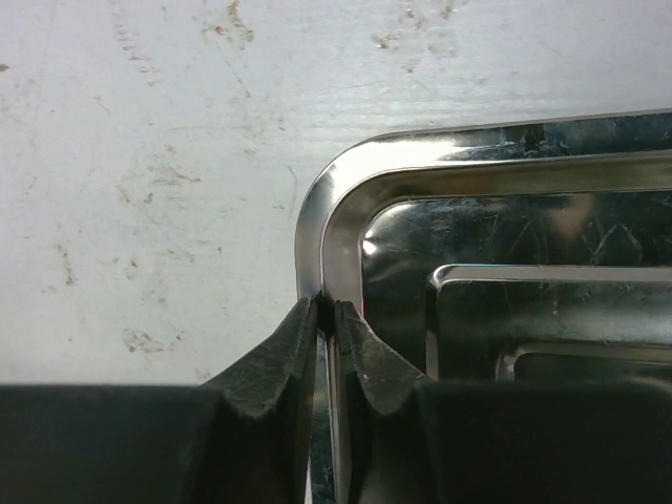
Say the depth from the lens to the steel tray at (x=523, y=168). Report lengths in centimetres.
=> around 12.4cm
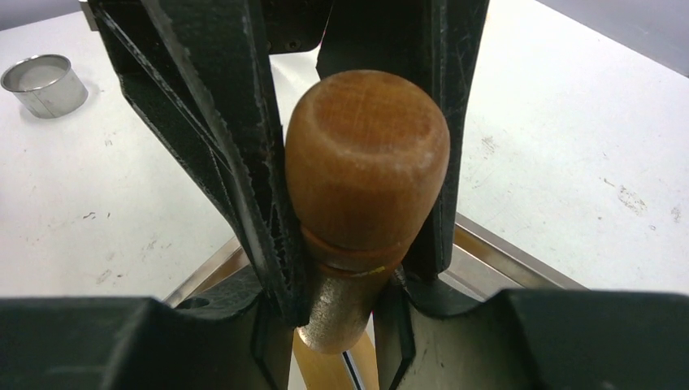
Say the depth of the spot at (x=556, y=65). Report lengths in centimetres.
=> around 40.0cm
